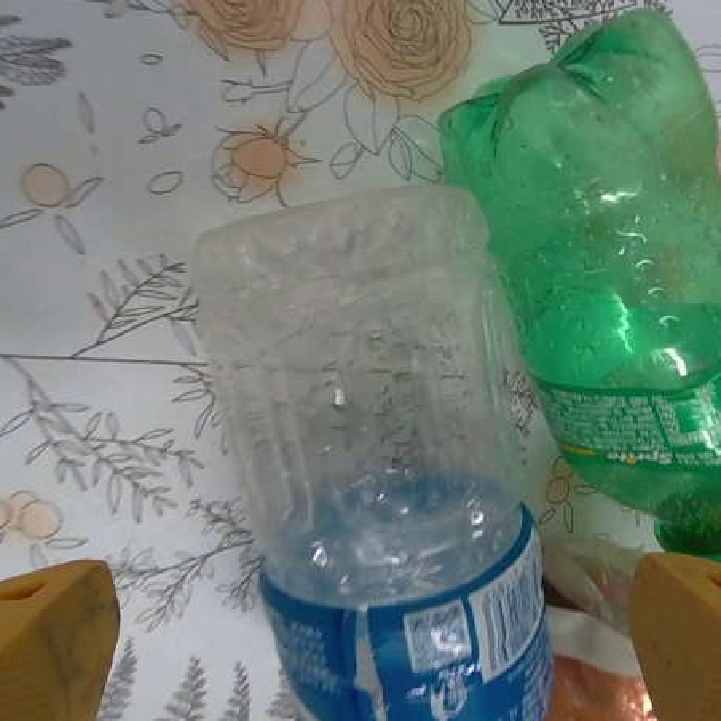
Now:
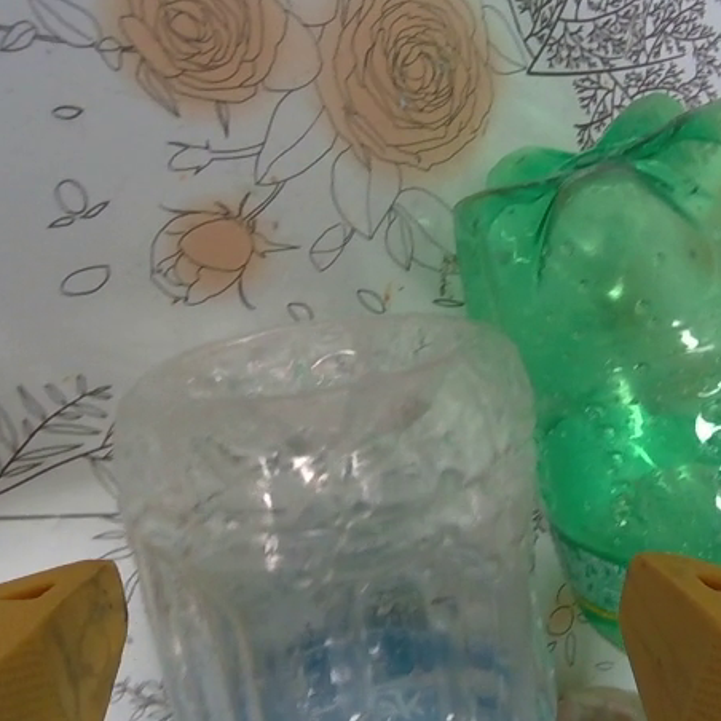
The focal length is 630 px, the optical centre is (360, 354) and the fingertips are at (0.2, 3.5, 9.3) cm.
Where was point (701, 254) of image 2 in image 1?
[606, 119]
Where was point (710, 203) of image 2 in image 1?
[614, 84]
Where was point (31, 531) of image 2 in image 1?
[129, 372]
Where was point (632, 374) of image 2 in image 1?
[565, 216]
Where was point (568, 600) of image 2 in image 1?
[563, 471]
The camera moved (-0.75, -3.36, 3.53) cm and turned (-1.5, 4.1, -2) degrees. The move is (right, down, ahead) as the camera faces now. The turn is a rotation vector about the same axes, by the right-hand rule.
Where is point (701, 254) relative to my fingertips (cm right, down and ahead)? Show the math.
Same point in image 1: (606, 119)
Lens distortion: small
Without the rotation = (606, 119) rotated by (1.5, -4.1, 2) degrees = (566, 114)
Shift in y = 114 - 254 = -140 px
Pixels from centre = 114 - 354 = -240 px
Depth = (focal length · move down - pixels from centre · move ahead) / shift = (630 · (-3.36) - (-240) · 3.53) / (-140) = (-2116.8 - (-847.2)) / (-140) = -1269.6 / (-140) = 9.1 cm
Right of the camera = (x - centre x) · depth / focal length = (701 - 360) · 9.1 / 630 = 4.9 cm
Down from the camera = (y - centre y) · depth / focal length = (254 - 354) · 9.1 / 630 = -1.4 cm
From the fingertips = (right, down, depth) - fingertips = (4.9, -1.4, 9.1) - (0.2, 3.5, 9.3) = (4.7, -4.9, -0.2) cm
Between the fingers? no
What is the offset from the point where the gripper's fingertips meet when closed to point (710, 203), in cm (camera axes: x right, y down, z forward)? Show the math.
Same point in image 1: (614, 84)
Lens distortion: small
Without the rotation = (614, 84) rotated by (1.5, -4.1, 2) degrees = (575, 80)
Shift in x = 575 - 710 = -135 px
Pixels from centre = 575 - 360 = 215 px
Depth = (focal length · move right - pixels from centre · move ahead) / shift = (630 · (-0.75) - 215 · 3.53) / (-135) = (-472.5 - 758.95) / (-135) = -1231.45 / (-135) = 9.1 cm
Right of the camera = (x - centre x) · depth / focal length = (710 - 360) · 9.1 / 630 = 5.1 cm
Down from the camera = (y - centre y) · depth / focal length = (203 - 354) · 9.1 / 630 = -2.2 cm
From the fingertips = (right, down, depth) - fingertips = (5.1, -2.2, 9.1) - (0.2, 3.5, 9.3) = (4.9, -5.7, -0.2) cm
Between the fingers? no
